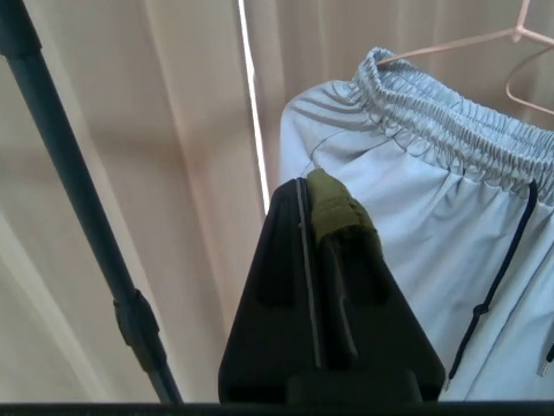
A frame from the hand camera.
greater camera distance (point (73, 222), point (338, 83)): Point (73, 222).
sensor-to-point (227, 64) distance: 51.1 centimetres.
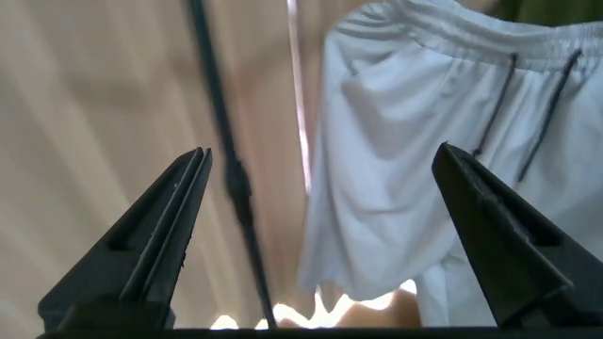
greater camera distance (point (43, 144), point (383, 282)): Point (383, 282).
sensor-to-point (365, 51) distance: 41.2 centimetres.
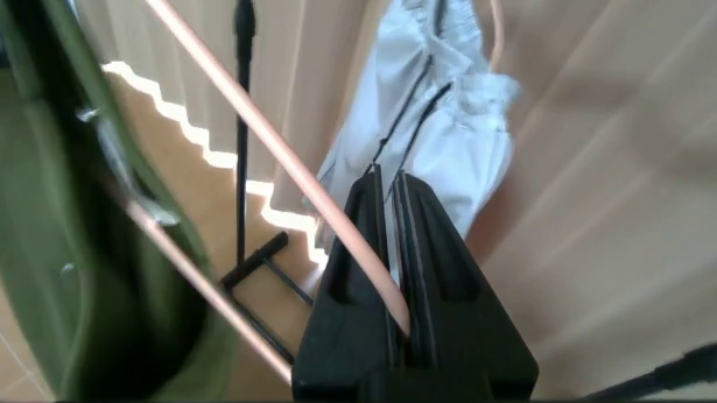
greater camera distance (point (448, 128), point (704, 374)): Point (704, 374).
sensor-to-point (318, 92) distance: 92.3 centimetres.
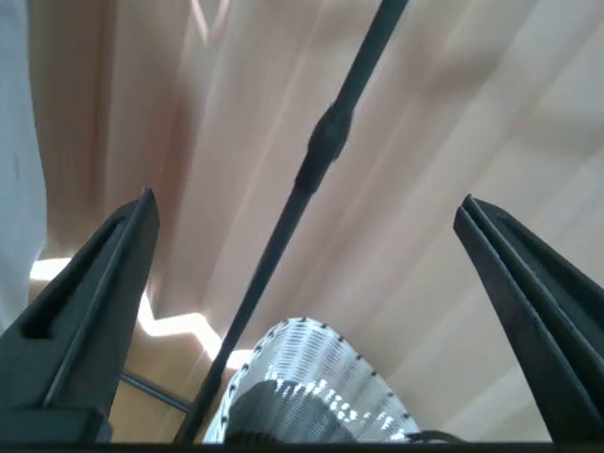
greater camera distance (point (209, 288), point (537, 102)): Point (209, 288).
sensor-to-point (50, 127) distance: 80.9 centimetres.
